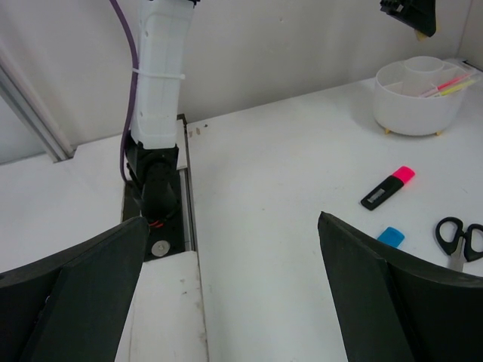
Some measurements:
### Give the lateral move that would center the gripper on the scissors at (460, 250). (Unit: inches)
11.4 right

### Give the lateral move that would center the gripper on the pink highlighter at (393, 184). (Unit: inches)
9.6 right

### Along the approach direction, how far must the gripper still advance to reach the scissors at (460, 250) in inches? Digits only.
3.8

